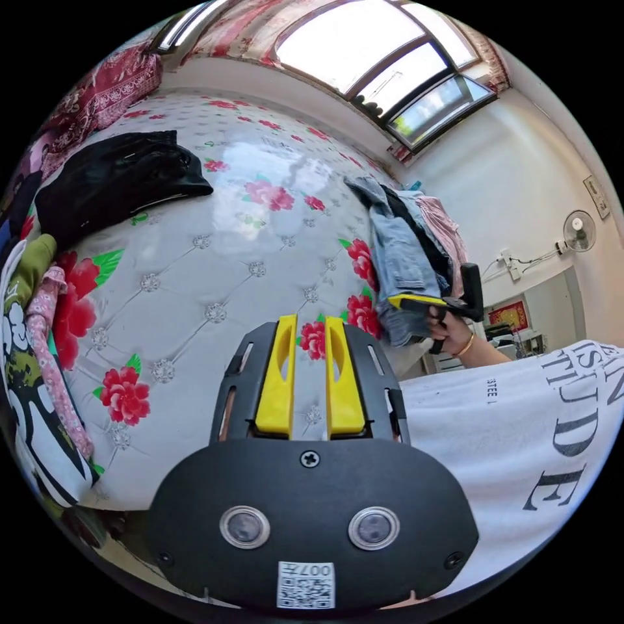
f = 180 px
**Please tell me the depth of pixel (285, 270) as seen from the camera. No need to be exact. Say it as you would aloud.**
Fourteen inches

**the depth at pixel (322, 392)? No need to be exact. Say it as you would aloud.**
Thirteen inches

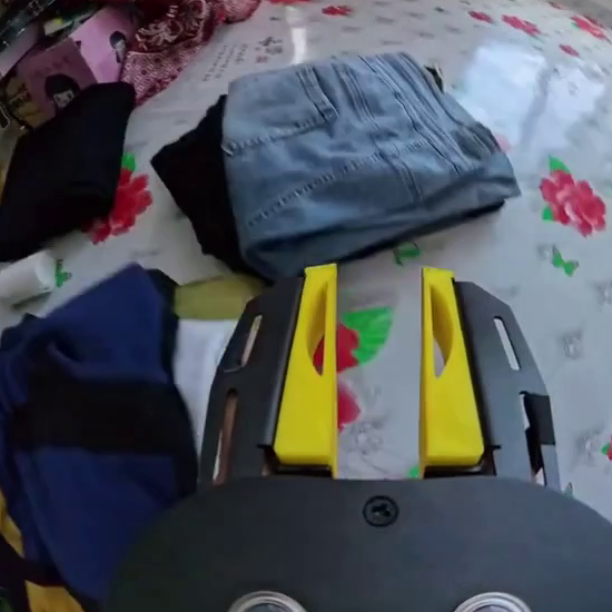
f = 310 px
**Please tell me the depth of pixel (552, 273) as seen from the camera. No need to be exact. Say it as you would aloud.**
Thirteen inches

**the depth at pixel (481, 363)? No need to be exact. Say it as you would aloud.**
Three inches

